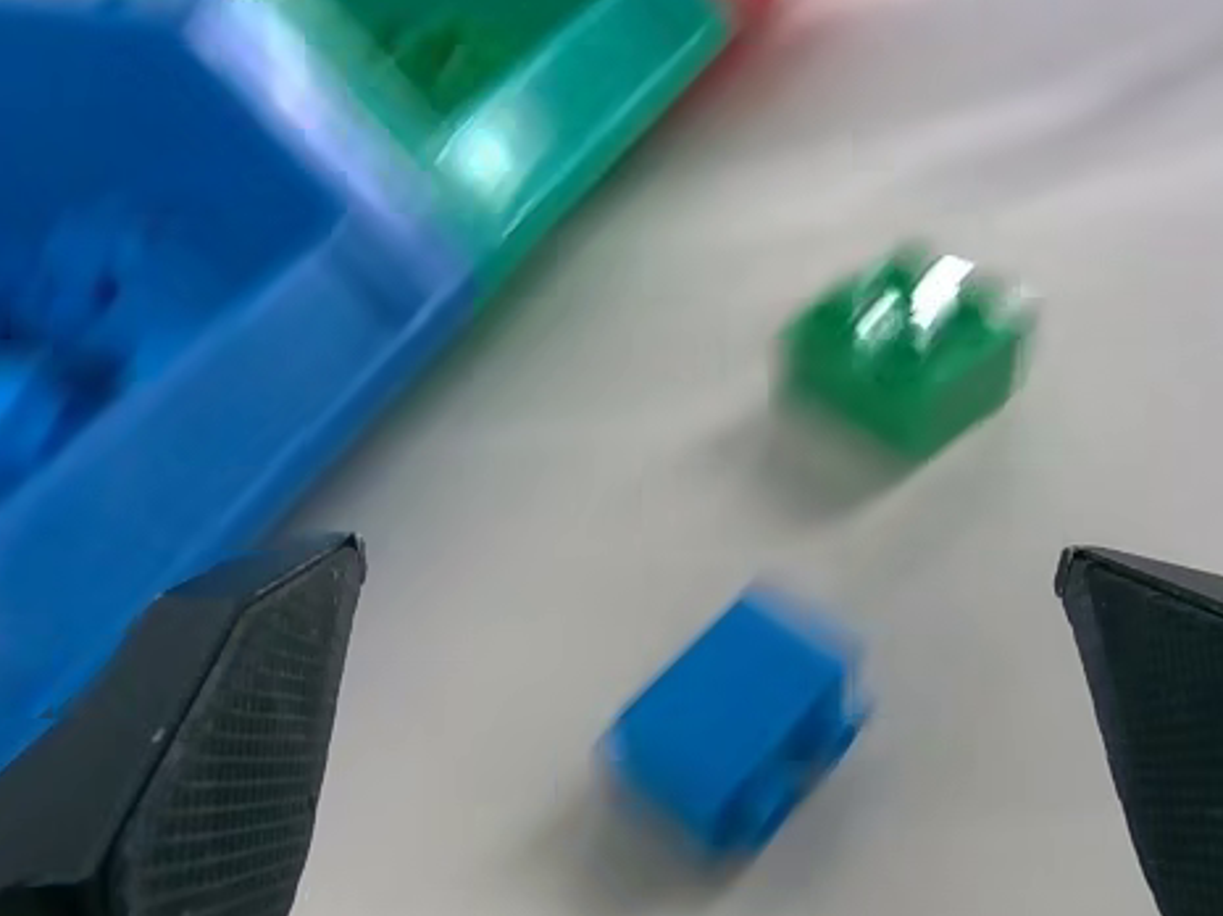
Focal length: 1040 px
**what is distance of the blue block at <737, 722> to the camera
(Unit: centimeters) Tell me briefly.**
From where the picture was taken, the blue block at <737, 722> is about 13.8 cm away.

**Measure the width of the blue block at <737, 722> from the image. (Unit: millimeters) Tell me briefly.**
For the blue block at <737, 722>, the width is 36 mm.

